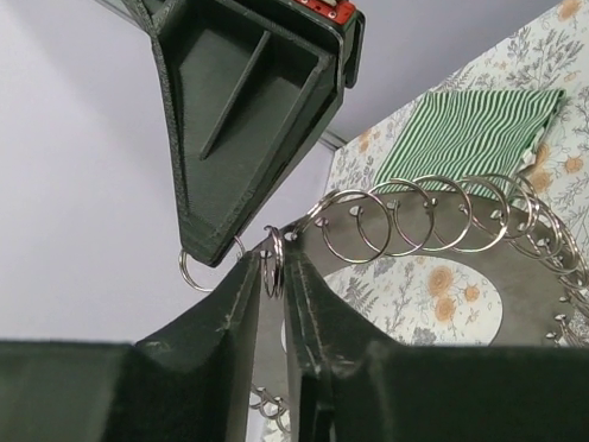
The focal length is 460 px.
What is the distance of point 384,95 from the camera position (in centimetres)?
90.3

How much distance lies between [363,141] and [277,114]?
31.22 inches

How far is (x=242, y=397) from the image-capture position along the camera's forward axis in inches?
3.31

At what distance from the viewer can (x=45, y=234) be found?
68.2cm

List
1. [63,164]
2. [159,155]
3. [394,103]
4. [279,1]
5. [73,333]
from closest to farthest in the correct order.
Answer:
[279,1], [73,333], [63,164], [159,155], [394,103]

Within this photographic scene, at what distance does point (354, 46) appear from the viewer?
0.525 feet

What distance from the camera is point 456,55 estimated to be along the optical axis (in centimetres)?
77.8

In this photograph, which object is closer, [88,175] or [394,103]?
[88,175]

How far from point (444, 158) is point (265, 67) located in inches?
21.85

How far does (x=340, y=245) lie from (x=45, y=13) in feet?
2.798

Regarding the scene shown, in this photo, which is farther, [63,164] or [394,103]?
[394,103]

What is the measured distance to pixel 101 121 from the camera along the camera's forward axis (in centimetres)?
77.8

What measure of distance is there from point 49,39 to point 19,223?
0.331 m

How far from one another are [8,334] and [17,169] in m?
0.244

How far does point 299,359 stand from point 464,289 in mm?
507

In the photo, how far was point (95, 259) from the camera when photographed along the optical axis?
71.3cm

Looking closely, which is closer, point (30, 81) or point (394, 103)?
point (30, 81)

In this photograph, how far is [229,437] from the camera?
0.219ft

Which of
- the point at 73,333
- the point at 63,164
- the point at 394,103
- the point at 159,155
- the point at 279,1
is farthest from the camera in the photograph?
the point at 394,103

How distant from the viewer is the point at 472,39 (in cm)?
74.7

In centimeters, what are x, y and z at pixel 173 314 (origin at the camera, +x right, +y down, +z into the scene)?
(-19.8, 15.2, 75.7)

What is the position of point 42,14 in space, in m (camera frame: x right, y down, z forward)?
(-0.438, -0.357, 0.768)

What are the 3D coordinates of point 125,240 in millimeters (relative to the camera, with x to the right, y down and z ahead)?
(-276, 32, 747)
